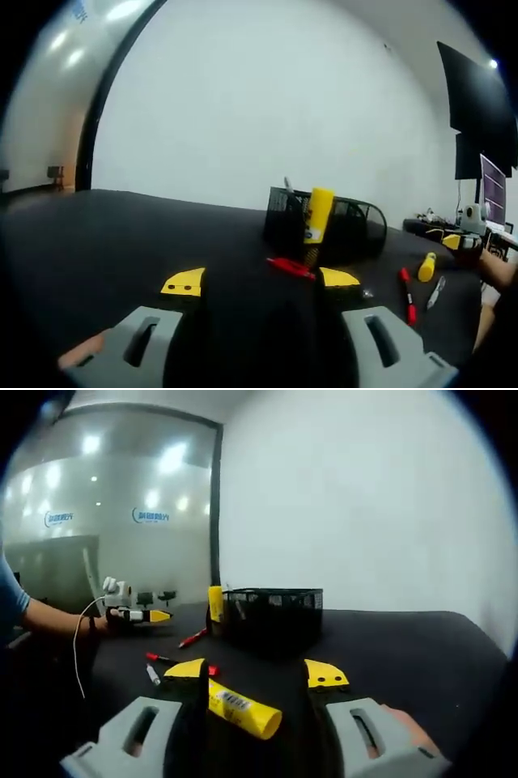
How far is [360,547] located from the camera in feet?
1.62

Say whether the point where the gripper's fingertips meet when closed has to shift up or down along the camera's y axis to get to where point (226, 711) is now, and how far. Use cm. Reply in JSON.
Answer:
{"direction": "down", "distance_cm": 5.0}

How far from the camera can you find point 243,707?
0.11 metres

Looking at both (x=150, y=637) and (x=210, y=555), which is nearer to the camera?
(x=150, y=637)

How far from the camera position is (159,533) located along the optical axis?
0.87 metres

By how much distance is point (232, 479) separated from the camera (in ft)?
3.20

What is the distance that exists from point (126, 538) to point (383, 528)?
118.1 cm

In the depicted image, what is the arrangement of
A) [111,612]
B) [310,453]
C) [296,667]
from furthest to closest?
[310,453], [111,612], [296,667]

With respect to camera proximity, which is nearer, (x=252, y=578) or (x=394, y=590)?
(x=394, y=590)

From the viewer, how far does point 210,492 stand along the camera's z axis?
107.3 cm

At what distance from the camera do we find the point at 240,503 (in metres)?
0.92

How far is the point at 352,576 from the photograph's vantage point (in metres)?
0.53

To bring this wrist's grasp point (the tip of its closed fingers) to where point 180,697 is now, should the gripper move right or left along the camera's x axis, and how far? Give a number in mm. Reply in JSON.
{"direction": "left", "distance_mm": 45}

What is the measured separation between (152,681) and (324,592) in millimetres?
598

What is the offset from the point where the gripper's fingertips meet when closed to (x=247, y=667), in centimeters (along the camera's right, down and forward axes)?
(-2.5, 6.5, 9.5)

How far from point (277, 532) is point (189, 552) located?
0.57 meters

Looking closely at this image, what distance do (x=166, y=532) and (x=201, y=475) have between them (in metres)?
0.50

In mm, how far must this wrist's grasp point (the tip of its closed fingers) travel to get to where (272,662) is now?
125

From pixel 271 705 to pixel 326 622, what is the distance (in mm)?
333

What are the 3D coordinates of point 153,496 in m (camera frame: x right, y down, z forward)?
(-0.637, -0.528, 0.813)

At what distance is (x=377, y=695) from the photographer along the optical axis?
11.4cm

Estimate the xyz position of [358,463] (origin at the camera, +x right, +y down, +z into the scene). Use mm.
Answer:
(376, -444, 432)

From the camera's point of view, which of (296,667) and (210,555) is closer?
(296,667)

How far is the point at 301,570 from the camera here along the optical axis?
0.68 metres

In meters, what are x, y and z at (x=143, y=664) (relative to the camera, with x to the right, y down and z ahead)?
(-0.181, 0.130, 0.206)

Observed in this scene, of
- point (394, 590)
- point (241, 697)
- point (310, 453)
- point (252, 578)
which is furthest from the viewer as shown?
point (252, 578)

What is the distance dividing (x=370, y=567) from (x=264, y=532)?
0.51 m
